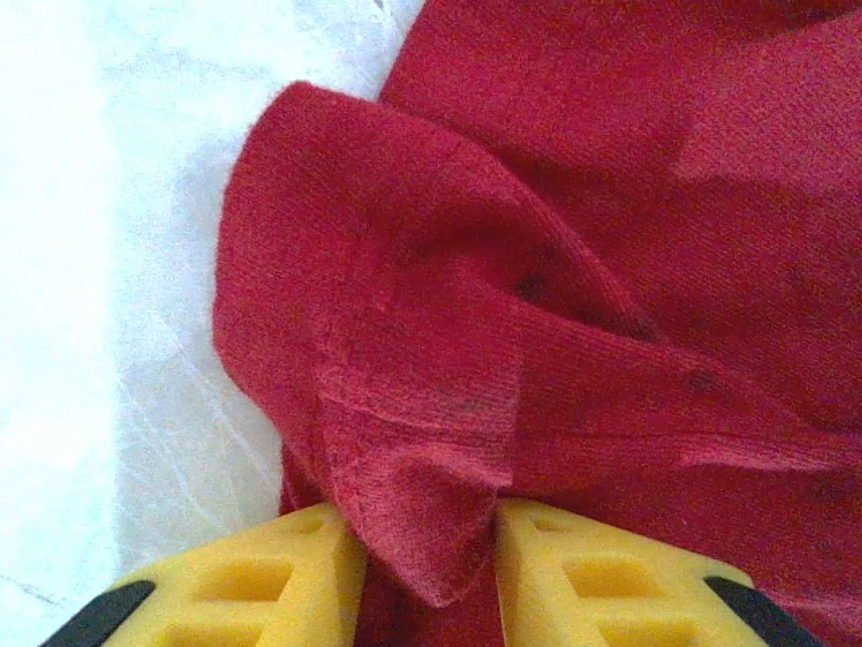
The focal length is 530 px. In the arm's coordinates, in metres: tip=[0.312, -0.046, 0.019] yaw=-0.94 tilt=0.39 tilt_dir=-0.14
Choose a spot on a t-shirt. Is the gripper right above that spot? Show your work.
T-shirt: at (445, 406)
Spot straight below the gripper: (427, 525)
Error right in the image ~ -0.002 m
Error up in the image ~ 0.028 m
Image right, in the arm's axes = (cos(yaw), sin(yaw)) = (cos(-0.94), sin(-0.94)) = (0.590, -0.808)
Image up, in the arm's axes = (-sin(yaw), cos(yaw)) = (0.808, 0.590)
Move = error right * image right + error up * image up = -0.002 * (0.590, -0.808) + 0.028 * (0.808, 0.590) = (0.021, 0.018) m
New position = tip + move = (0.312, -0.046) + (0.021, 0.018) = (0.333, -0.028) m
Distance to move = sqrt(0.021**2 + 0.018**2) = 0.028 m
Lined up (within 0.02 m)? 0.028 >= 0.02, so no
